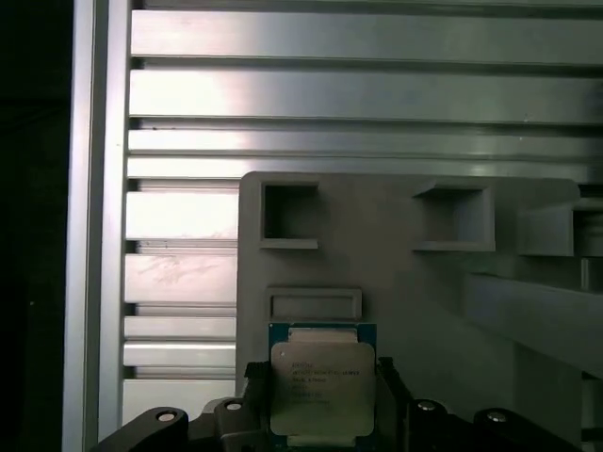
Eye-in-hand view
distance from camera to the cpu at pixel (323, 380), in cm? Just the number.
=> 15.1
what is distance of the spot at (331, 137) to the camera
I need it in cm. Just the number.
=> 24.4
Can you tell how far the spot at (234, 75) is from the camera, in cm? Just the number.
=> 24.3
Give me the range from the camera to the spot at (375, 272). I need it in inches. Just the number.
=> 9.2
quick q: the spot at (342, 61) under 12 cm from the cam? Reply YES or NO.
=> NO.
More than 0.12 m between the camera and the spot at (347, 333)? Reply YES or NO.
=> YES.
